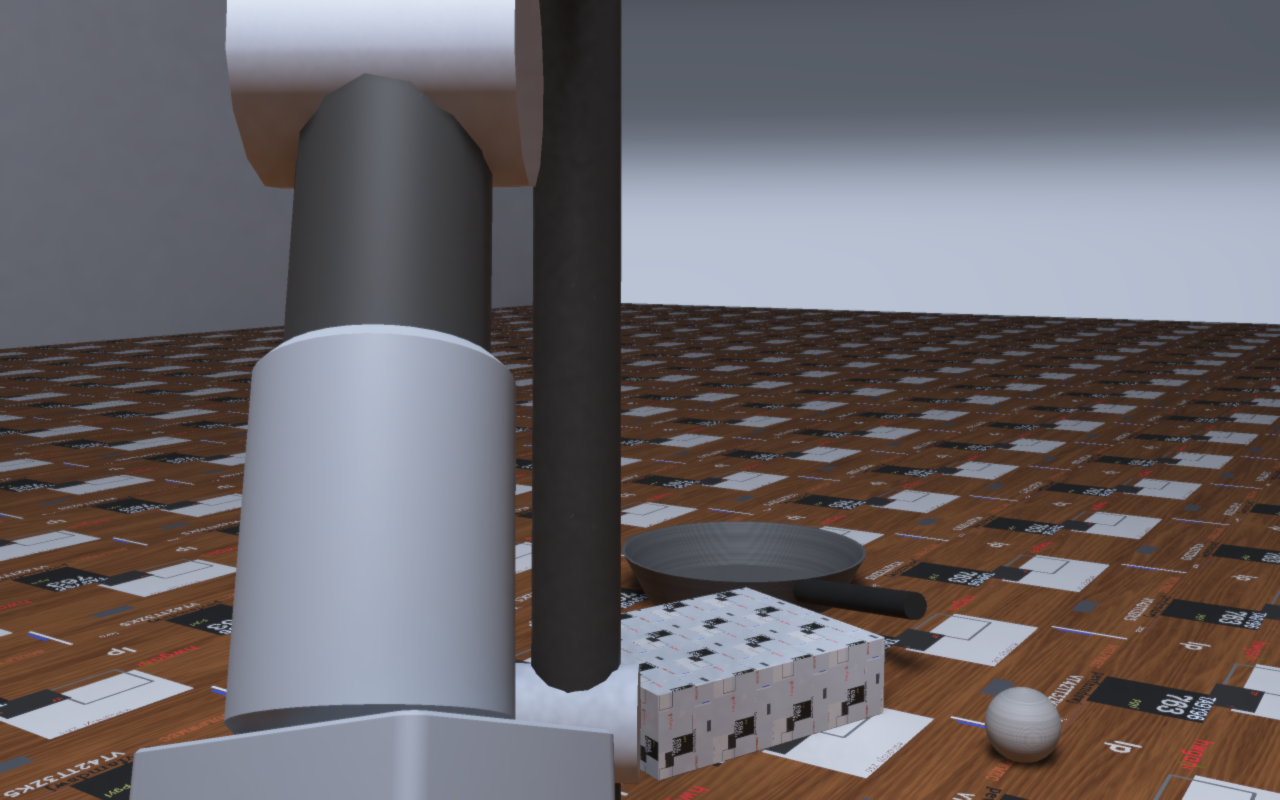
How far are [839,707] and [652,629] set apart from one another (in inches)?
5.86

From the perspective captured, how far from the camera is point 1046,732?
0.835m

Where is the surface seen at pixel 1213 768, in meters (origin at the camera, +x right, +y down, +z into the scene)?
(0.382, 0.245, 0.845)

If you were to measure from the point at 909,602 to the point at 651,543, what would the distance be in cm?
38.4

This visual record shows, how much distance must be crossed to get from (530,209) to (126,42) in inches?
87.36

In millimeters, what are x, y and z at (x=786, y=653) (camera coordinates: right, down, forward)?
(104, 180, 901)

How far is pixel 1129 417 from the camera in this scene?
2.409 m

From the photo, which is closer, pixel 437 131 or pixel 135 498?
pixel 437 131

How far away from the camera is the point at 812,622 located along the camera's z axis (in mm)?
971

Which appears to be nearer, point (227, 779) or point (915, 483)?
point (227, 779)

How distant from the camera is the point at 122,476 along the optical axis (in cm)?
188.4

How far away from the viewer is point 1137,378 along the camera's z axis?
3030mm

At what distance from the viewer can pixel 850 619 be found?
1173 millimetres

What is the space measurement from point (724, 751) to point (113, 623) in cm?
62.9

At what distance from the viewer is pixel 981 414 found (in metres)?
2.459

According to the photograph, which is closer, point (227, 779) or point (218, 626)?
point (227, 779)

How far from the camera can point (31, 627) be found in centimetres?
116.4

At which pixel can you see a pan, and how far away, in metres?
(761, 562), 1.349 metres
